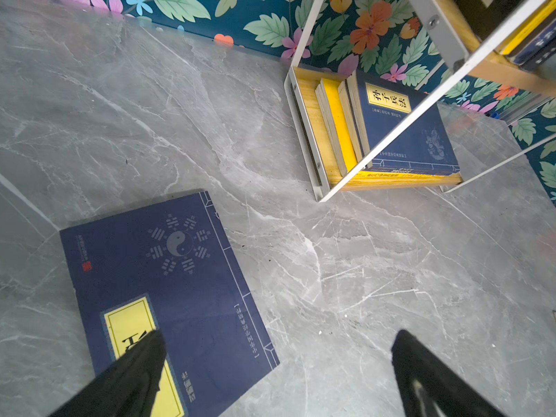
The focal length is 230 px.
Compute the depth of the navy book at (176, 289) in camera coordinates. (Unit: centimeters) The depth is 22 cm.
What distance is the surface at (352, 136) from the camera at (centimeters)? Looks like 32 cm.
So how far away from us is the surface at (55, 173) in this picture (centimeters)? Looks like 23 cm.
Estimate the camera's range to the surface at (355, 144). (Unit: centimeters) Around 31 cm.
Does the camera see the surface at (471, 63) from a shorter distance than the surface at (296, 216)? yes
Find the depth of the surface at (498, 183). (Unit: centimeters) The depth is 53 cm.
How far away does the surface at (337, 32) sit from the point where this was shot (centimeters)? About 43 cm from the camera.
